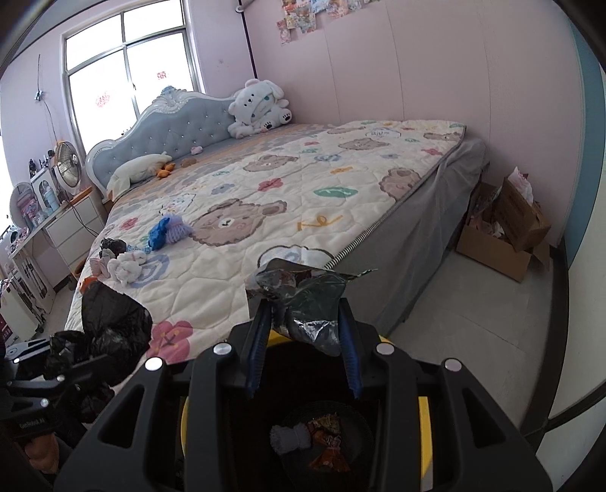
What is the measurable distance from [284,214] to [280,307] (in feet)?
1.261

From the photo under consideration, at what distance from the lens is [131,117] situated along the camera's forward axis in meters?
1.640

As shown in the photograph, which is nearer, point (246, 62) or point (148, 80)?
point (148, 80)

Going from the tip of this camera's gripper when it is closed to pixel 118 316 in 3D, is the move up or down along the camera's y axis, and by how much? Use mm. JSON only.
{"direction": "down", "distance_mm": 20}

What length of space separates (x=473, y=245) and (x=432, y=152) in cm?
61.2

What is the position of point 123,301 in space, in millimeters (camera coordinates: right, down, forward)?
(-156, 47, 151)

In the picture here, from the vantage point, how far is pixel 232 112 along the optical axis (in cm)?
201.3

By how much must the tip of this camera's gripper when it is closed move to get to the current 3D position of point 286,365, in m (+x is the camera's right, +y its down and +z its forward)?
(-0.027, 0.134, 0.172)

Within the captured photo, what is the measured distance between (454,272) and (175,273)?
113.8 cm

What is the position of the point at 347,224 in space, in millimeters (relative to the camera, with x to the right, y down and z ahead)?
(76, -37, 410)

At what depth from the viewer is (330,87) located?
160.0 cm

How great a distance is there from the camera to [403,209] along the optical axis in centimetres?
46.6

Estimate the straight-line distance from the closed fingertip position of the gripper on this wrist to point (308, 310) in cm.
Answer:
2.0

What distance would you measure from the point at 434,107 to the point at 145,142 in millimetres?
2381

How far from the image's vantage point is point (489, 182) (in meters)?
1.046

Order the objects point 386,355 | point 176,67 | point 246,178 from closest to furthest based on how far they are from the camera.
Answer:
point 386,355 → point 246,178 → point 176,67

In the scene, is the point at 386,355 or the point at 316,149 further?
the point at 316,149

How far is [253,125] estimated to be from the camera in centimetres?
208.0

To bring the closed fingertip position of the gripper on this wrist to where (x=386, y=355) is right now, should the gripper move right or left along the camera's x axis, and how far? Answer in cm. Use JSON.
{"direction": "right", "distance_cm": 2.9}

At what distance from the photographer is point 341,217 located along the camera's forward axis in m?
0.429

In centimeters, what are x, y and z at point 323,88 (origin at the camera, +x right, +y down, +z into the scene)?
(16.0, -134.7, 166.3)

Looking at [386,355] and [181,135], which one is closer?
[386,355]

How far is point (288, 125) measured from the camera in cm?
209.4

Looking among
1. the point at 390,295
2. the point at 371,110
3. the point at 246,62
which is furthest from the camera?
the point at 246,62

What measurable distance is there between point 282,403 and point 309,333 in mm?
347

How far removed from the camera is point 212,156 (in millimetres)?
1565

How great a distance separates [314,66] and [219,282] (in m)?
2.028
